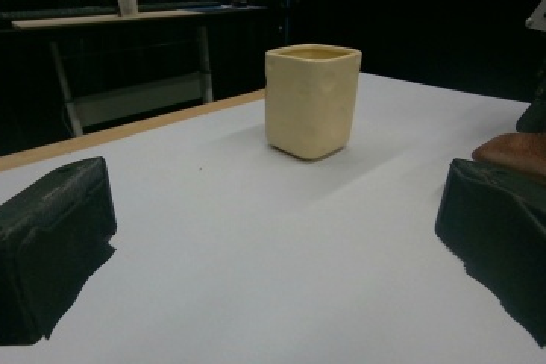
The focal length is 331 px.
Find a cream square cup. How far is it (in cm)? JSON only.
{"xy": [314, 97], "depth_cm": 32.5}
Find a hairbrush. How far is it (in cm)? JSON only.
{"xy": [529, 152], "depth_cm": 29.5}
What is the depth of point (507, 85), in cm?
61.9
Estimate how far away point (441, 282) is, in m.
0.220
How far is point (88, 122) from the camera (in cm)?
164.2
